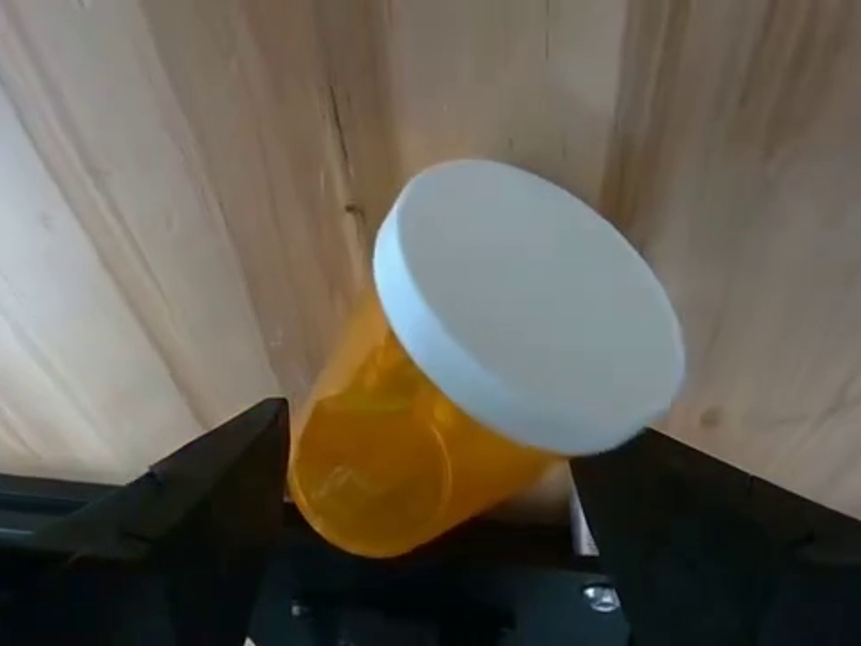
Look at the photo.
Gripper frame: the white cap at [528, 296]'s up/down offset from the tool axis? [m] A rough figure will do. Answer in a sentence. The gripper's vertical error to the white cap at [528, 296], expressed in its own frame, is 0.03 metres up.
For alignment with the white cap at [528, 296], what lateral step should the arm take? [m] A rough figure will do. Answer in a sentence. Laterally, the white cap at [528, 296] lies away from the gripper tips by 0.01 metres to the right.
